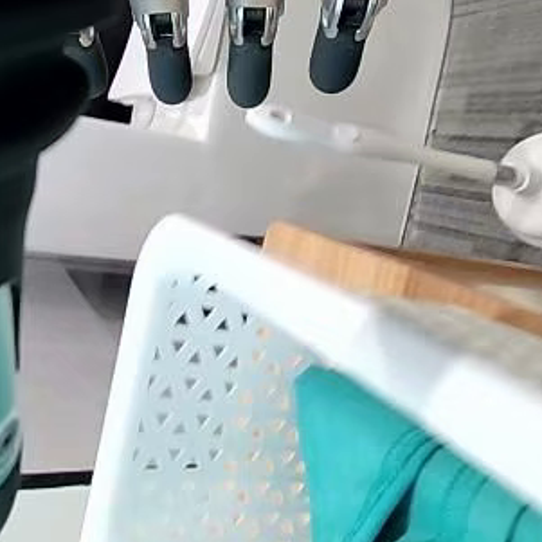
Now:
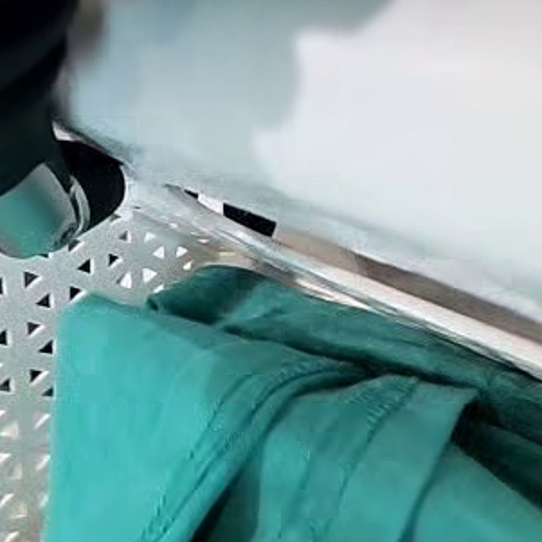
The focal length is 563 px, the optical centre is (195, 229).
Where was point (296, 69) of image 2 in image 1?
moved
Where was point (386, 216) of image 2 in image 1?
moved
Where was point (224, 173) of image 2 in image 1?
moved
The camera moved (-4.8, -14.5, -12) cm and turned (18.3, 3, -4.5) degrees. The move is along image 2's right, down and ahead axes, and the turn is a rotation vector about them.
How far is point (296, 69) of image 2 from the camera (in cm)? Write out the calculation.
Same point in image 1: it moved, so can't triangulate
Depth ~ 6.1 cm
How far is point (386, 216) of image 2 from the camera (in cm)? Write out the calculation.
Same point in image 1: it moved, so can't triangulate
Depth ~ 6.4 cm
